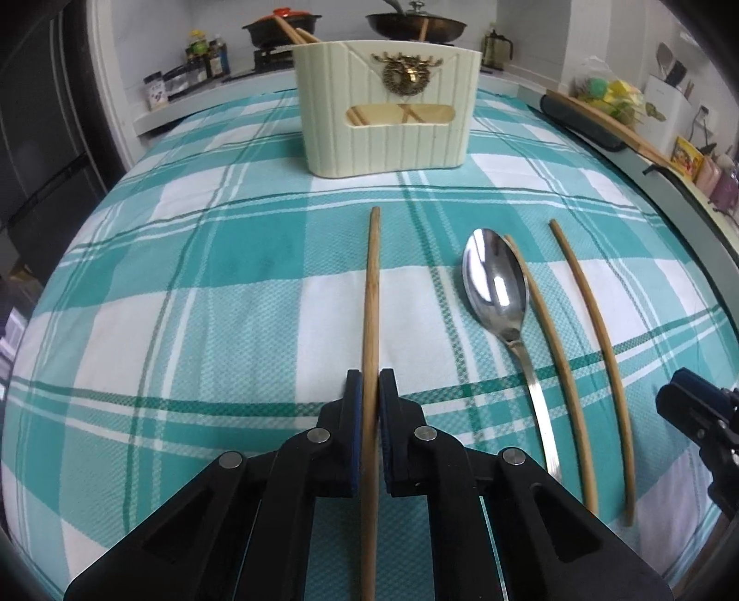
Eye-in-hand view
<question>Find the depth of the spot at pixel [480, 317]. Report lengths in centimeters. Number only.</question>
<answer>14.1</answer>
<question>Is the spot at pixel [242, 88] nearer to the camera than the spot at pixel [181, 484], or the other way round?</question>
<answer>spot at pixel [181, 484]</answer>
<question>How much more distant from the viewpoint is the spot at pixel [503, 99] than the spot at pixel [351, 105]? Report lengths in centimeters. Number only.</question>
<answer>33.0</answer>
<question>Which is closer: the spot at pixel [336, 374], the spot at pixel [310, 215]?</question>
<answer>spot at pixel [336, 374]</answer>
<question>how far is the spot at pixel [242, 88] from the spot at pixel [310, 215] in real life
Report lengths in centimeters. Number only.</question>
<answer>56.9</answer>
